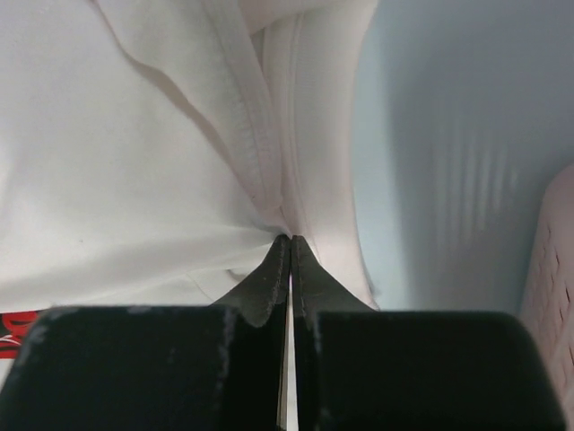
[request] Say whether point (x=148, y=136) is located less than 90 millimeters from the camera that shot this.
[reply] no
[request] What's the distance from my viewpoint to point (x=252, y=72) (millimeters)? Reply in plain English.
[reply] The distance from the camera to point (x=252, y=72) is 119 millimeters.
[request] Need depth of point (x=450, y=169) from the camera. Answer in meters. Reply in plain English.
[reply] Looking through the camera, point (x=450, y=169) is about 0.131 meters away.
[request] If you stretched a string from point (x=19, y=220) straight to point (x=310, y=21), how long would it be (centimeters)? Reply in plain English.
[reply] Taking depth into account, point (x=19, y=220) and point (x=310, y=21) are 15.3 centimeters apart.
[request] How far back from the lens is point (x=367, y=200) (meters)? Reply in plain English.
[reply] The camera is separated from point (x=367, y=200) by 0.144 meters.
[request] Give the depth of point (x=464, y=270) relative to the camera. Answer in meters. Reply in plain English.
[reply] From where the picture was taken, point (x=464, y=270) is about 0.167 meters away.
